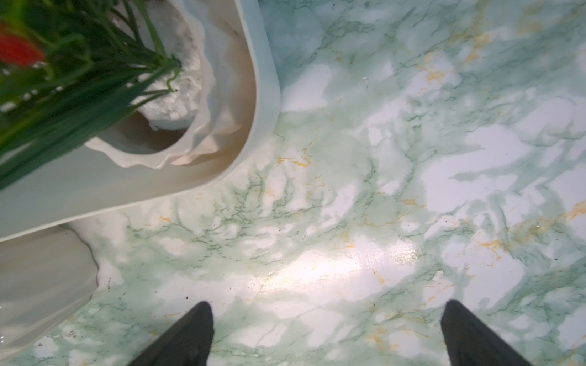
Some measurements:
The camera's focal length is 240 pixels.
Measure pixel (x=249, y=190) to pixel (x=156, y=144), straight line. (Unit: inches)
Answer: 3.4 in
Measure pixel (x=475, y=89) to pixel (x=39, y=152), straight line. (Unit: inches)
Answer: 9.5 in
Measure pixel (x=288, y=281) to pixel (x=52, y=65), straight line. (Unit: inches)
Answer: 7.7 in
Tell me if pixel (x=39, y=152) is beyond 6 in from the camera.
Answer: no
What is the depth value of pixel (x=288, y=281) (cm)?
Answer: 22.2 cm
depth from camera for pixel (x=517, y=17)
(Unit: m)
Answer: 0.153 m
